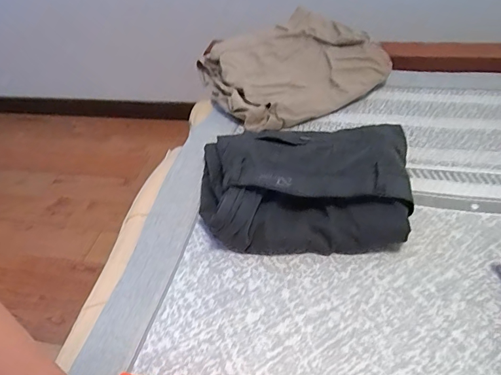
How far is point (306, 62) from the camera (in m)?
0.645
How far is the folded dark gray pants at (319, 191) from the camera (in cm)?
49.0
